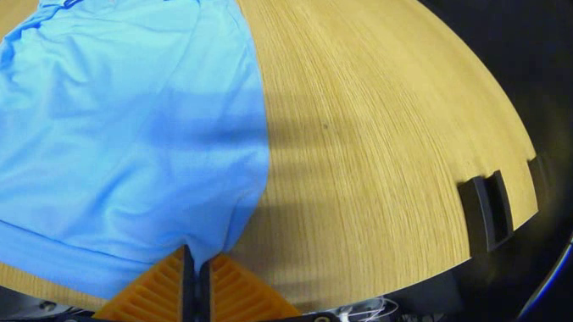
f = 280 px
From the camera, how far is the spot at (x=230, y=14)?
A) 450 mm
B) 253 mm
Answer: B
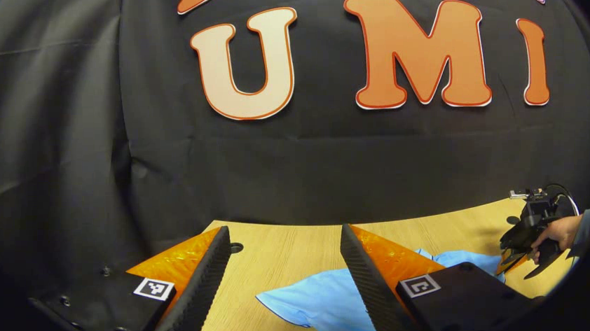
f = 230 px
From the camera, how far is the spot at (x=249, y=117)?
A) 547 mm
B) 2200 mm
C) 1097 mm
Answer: A
